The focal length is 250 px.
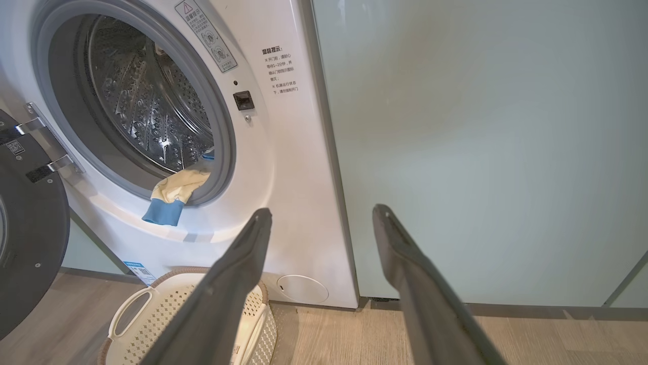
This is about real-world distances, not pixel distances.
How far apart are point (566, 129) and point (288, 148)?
30.9 centimetres

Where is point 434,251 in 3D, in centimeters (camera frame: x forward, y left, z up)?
(38.7, -17.4, -10.7)

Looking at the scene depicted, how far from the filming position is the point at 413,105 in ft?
0.859

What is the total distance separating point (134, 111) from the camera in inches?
17.27

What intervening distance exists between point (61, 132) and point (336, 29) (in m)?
0.515

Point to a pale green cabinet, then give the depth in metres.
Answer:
[481,151], 0.279 metres

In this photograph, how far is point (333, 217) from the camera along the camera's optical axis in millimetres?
382

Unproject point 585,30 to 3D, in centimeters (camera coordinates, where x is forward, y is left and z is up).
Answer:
(19.6, -22.7, 13.4)

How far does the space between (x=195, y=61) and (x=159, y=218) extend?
0.903 feet

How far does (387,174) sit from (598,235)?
0.304 metres

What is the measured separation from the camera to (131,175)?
469 millimetres

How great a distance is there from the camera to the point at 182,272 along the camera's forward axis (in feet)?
1.830

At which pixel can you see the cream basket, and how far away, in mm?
[151, 314], 530 mm

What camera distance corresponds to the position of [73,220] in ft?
1.835

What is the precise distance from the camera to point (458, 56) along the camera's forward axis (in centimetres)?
22.8

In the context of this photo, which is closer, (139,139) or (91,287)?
(139,139)

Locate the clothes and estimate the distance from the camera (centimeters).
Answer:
(175, 195), 43.9 centimeters

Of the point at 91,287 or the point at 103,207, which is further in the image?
the point at 91,287

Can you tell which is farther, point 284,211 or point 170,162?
point 170,162

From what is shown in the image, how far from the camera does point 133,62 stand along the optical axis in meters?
0.383

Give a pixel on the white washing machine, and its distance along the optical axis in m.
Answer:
[299, 203], 0.376 m
